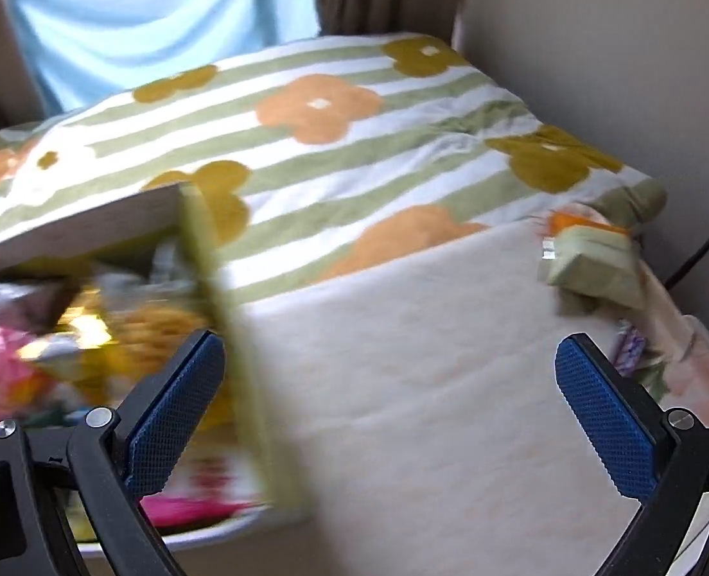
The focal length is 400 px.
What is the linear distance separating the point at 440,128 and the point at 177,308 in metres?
0.738

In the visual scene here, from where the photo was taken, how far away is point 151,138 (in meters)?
0.816

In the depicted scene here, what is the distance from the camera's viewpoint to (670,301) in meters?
0.312

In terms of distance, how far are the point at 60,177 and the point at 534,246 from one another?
1005 millimetres

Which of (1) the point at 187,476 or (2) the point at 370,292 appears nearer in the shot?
(1) the point at 187,476

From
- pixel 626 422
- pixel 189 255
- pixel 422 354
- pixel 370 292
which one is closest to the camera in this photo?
pixel 626 422

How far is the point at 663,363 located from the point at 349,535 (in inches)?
12.93

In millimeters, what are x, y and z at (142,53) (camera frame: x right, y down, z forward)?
(-792, -788, 1084)

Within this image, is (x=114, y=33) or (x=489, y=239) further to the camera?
(x=114, y=33)

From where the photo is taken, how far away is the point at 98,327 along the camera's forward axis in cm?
23.4

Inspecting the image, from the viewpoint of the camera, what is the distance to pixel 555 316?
13.68 inches

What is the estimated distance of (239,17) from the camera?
112.9 centimetres

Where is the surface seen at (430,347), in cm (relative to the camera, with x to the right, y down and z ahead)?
(6.5, 5.3, 34.1)

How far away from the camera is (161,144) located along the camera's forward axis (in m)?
0.804

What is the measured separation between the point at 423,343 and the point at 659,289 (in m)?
0.259

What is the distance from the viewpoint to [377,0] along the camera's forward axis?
109.0cm

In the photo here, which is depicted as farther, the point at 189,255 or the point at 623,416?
the point at 189,255

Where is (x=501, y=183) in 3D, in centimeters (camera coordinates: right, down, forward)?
(25.4, -17.7, 63.2)

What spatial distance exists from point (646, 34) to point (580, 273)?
0.694 metres

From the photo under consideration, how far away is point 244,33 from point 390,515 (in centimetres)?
148.5

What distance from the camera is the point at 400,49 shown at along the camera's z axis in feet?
3.331

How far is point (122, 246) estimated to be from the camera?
30.5 cm

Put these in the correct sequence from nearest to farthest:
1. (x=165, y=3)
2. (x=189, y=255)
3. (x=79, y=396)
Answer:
1. (x=79, y=396)
2. (x=189, y=255)
3. (x=165, y=3)
